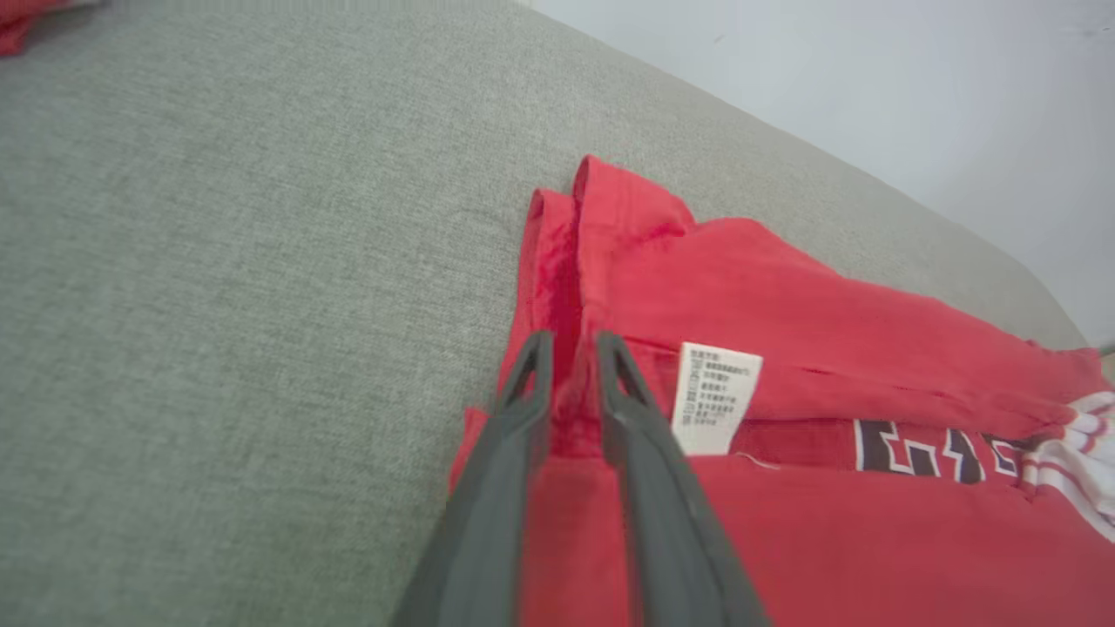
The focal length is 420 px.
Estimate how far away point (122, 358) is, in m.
0.093
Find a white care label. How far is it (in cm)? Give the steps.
Pixel: (718, 373)
Edge pixels: (705, 454), (723, 348)
Span in pixels = √((723 − 705)² + (454 − 348)²) = 108 px
True span ≈ 3.3 cm
Depth = focal length × true span ÷ span in pixels = 420 × 3.3 ÷ 108 = 12.8 cm
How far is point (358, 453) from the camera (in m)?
0.104
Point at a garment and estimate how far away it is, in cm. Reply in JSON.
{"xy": [903, 393], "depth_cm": 16.8}
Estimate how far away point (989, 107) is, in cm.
49.5
